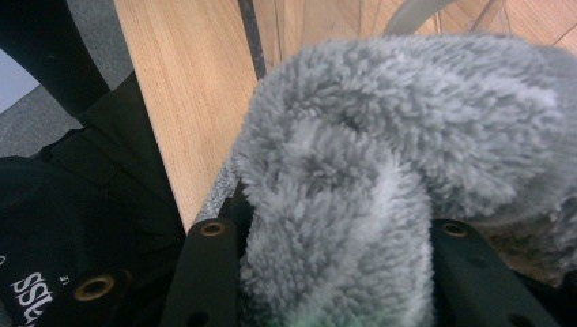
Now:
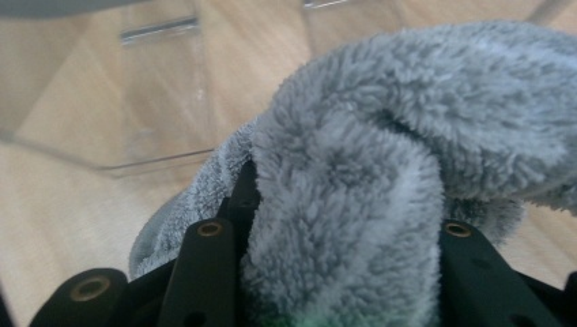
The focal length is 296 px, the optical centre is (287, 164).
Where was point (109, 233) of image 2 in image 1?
hidden
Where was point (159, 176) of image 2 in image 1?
hidden
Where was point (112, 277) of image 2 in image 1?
on the gripper
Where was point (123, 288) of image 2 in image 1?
on the gripper
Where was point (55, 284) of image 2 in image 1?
hidden
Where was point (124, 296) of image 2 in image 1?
on the gripper
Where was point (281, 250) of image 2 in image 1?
moved
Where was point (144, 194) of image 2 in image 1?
hidden
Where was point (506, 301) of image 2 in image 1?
on the gripper
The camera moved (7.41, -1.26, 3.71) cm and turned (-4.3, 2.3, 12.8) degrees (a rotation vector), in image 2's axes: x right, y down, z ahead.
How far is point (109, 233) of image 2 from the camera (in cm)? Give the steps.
In image 1: hidden, so can't triangulate
Depth ≈ 13.0 cm
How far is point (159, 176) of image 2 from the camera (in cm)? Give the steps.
In image 1: hidden, so can't triangulate
Depth ≈ 13.6 cm
